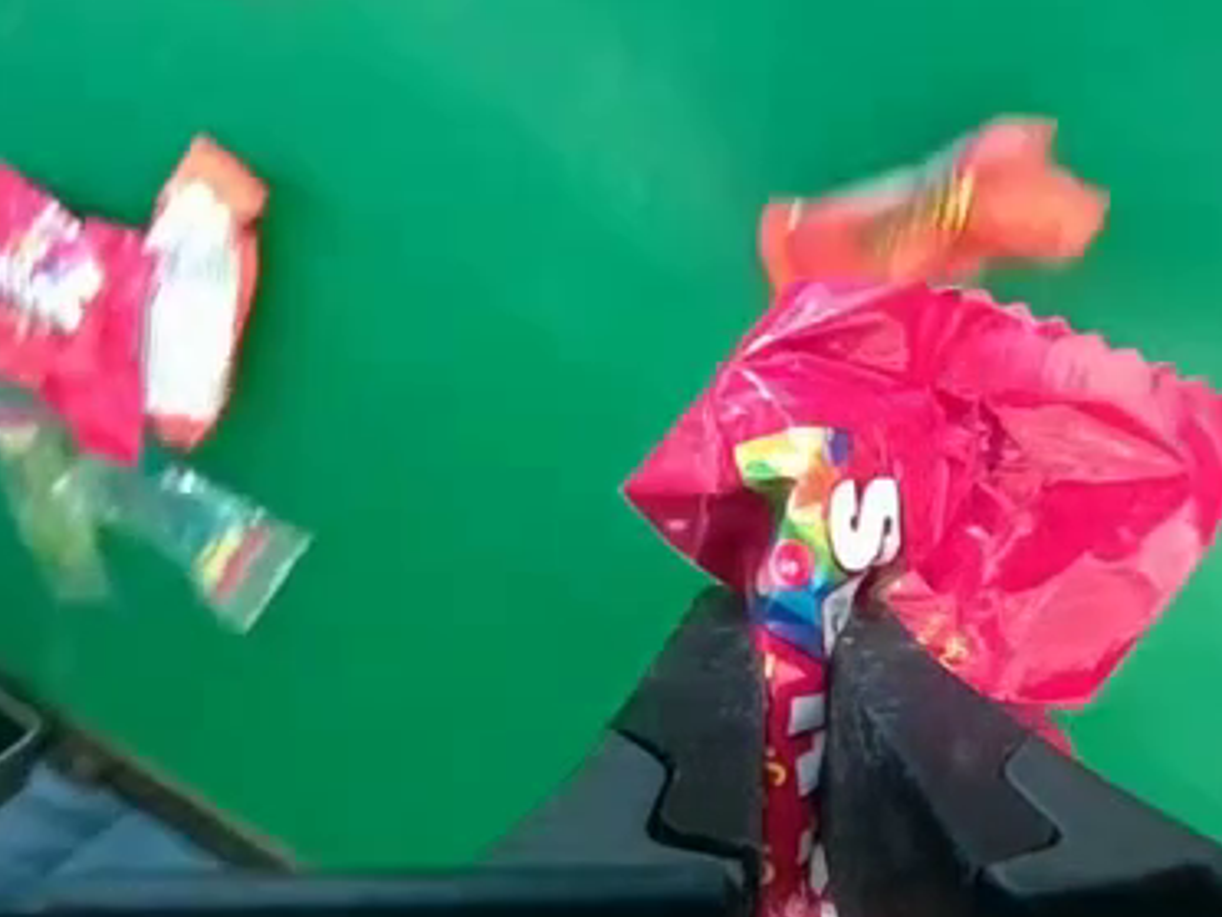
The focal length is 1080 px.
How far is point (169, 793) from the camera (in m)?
0.383
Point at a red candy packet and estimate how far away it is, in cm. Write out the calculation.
Location: (1056, 461)
Edge pixels: (733, 351), (1114, 665)
Size in pixels = sqrt((1114 - 733)^2 + (665 - 351)^2) = 494 px
True size ≈ 5.5 cm
Distance = focal length * true size / size in pixels = 1080 * 5.5 / 494 = 12.0 cm
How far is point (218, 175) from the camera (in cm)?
29.2
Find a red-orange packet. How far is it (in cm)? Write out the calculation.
Location: (202, 238)
Edge pixels: (182, 449), (214, 141)
Size in pixels = sqrt((214 - 182)^2 + (449 - 141)^2) = 310 px
True size ≈ 8.9 cm
Distance = focal length * true size / size in pixels = 1080 * 8.9 / 310 = 31.0 cm
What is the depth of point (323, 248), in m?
0.305
